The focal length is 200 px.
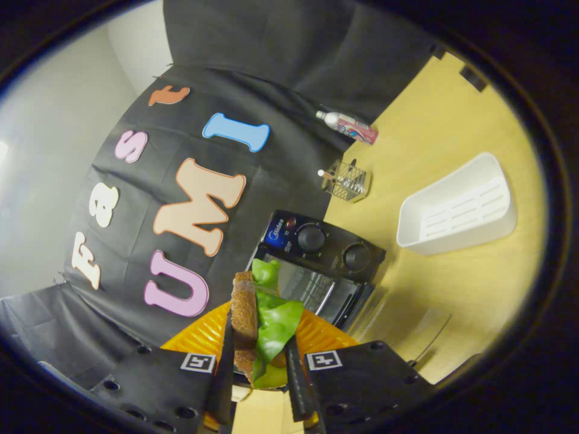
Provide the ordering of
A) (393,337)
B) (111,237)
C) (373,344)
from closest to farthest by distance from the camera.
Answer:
(373,344) → (393,337) → (111,237)

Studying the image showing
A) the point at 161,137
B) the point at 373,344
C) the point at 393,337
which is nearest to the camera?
the point at 373,344

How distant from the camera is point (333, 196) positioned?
2.577ft

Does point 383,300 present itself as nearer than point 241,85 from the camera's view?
Yes

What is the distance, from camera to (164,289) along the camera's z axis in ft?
2.175

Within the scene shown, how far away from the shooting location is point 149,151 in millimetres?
733

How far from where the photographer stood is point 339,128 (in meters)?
0.500

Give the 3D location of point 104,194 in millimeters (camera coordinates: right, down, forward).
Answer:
(-932, -148, 671)

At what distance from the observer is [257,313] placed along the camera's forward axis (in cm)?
9.8

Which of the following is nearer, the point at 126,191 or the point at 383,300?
the point at 383,300

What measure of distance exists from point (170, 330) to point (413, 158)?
1.098 m

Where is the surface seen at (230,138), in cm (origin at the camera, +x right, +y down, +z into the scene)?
(-24.9, -40.0, 78.2)

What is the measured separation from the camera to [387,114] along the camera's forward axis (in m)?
0.523

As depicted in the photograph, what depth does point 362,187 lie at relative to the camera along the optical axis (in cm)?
46.8

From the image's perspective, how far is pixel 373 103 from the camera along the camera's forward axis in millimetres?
751

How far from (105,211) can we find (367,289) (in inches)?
43.47

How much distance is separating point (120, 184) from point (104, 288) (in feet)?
2.058

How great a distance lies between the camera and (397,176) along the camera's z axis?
1.274 ft

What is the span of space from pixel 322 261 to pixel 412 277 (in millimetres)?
136

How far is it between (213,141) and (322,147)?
482 mm

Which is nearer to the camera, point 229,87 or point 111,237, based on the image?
point 111,237

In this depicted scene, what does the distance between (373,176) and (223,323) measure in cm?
55.4

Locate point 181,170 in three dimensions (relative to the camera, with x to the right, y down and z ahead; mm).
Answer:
(-451, -234, 734)
